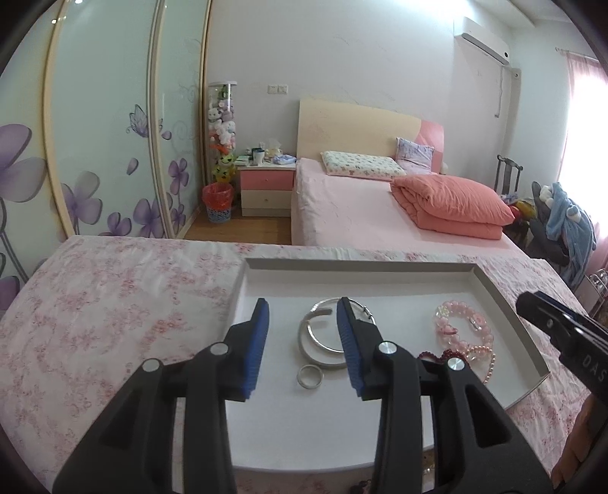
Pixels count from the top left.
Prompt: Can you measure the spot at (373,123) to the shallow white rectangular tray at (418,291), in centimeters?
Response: 205.9 centimeters

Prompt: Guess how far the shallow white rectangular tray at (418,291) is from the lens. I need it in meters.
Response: 0.270 meters

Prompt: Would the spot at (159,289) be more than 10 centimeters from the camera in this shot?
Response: yes

